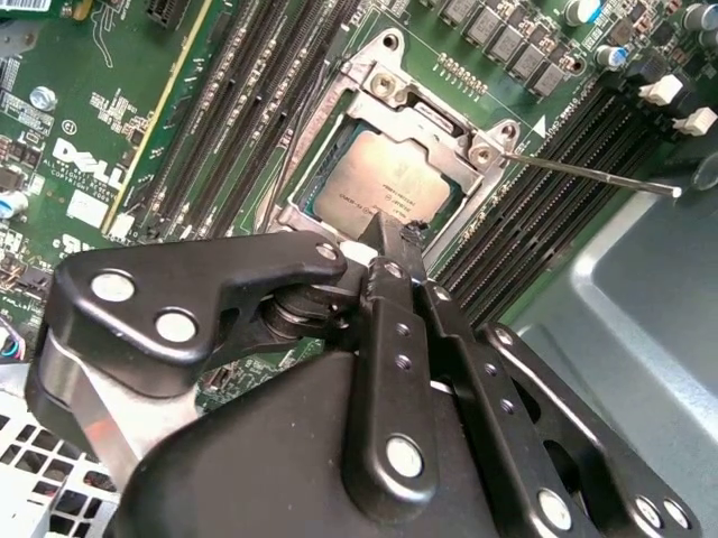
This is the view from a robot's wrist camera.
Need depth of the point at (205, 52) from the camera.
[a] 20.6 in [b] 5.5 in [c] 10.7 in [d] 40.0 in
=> b
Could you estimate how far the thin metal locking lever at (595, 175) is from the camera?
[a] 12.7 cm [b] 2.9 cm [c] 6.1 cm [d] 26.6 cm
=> a
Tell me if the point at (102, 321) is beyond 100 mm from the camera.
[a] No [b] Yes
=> a
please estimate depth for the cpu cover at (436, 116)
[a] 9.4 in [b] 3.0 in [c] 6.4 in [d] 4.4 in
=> c
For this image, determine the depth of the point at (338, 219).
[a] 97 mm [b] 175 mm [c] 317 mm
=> b
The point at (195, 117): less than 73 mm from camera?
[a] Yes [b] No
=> b
